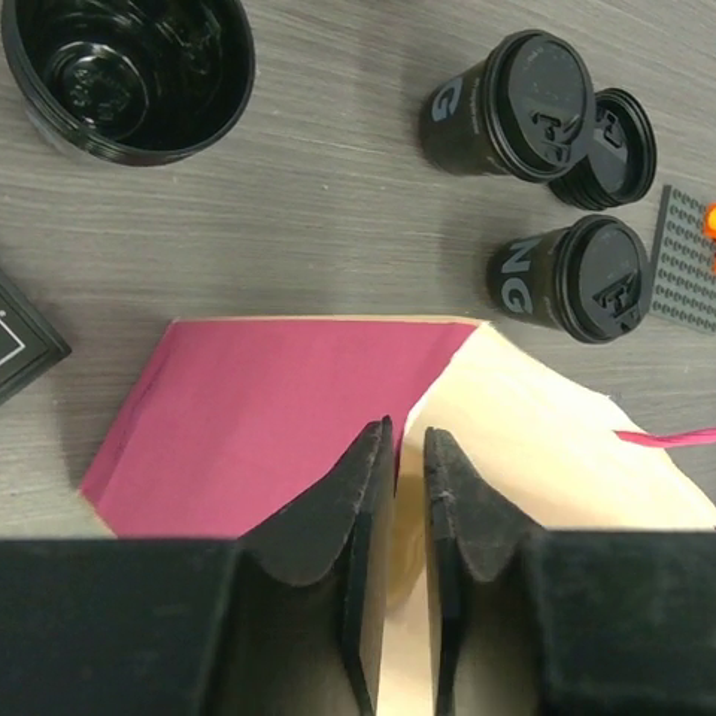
1. how wide would u say the black cup at column 506, row 115 is
In m, please. Just the number.
0.109
2. Tell me how far into the scene the black cup at column 506, row 115 sits, measured from the camera. In m, please. Just the number.
0.376
